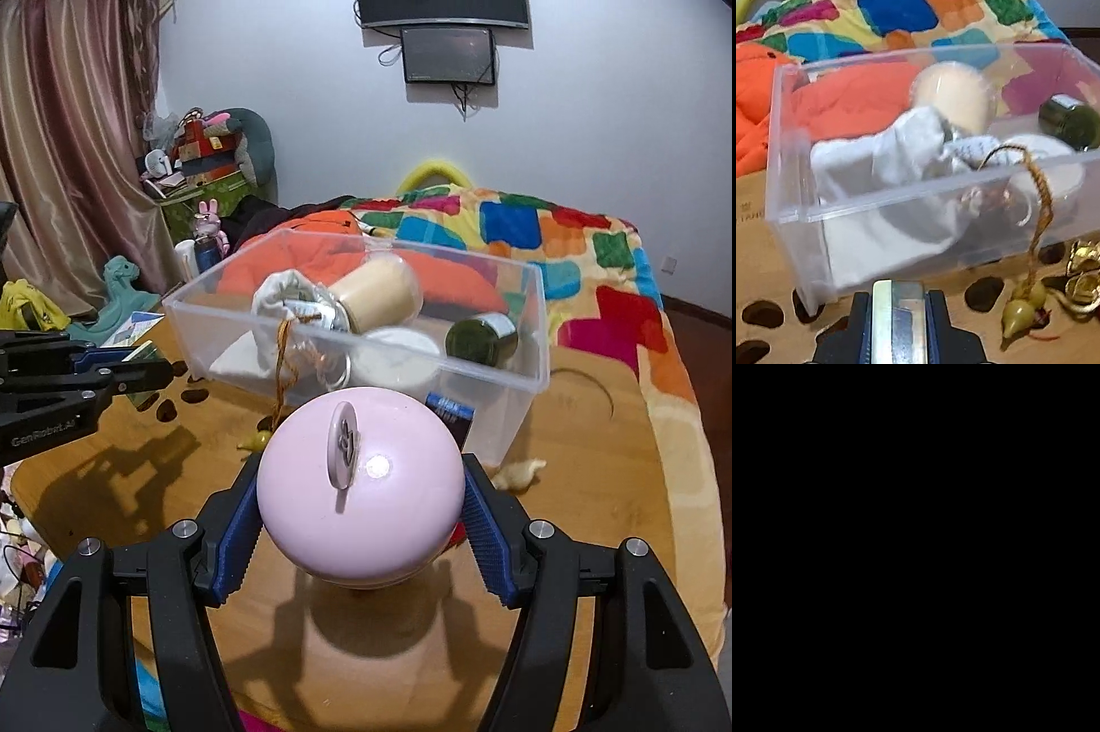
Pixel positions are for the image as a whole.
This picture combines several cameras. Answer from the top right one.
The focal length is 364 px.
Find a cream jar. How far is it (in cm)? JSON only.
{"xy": [955, 95], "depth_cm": 23.3}
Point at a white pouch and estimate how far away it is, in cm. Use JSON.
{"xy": [902, 148], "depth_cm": 17.5}
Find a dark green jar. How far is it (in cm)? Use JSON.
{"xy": [1073, 122], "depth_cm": 24.0}
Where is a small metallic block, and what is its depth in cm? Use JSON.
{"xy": [898, 338], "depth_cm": 10.2}
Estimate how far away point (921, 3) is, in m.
0.715
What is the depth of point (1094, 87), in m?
0.262
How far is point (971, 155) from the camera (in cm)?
18.9
